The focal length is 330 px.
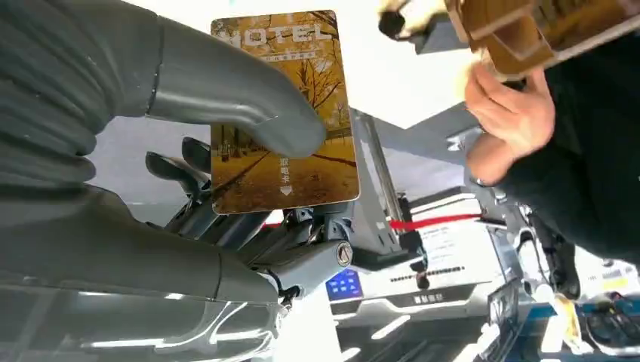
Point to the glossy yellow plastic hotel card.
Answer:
[260,182]

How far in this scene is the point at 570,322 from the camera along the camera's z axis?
1682 millimetres

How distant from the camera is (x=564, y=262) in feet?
5.460

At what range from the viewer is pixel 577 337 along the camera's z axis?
1662mm

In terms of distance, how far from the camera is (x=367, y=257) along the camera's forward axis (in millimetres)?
1310

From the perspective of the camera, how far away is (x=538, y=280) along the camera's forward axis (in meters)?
1.658

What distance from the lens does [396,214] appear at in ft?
6.358
